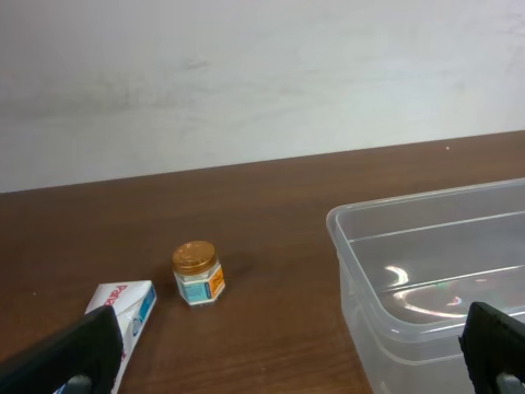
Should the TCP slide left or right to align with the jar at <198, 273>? left
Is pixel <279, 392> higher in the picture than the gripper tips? no
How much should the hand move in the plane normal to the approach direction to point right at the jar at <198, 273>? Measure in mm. 87mm left; 128mm down
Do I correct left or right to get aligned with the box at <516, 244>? right
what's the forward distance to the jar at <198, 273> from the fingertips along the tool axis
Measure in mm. 185mm
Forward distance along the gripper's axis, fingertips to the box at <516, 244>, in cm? 21.0cm
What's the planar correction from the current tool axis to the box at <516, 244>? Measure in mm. 210mm right; 115mm down
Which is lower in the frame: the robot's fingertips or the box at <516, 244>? the robot's fingertips
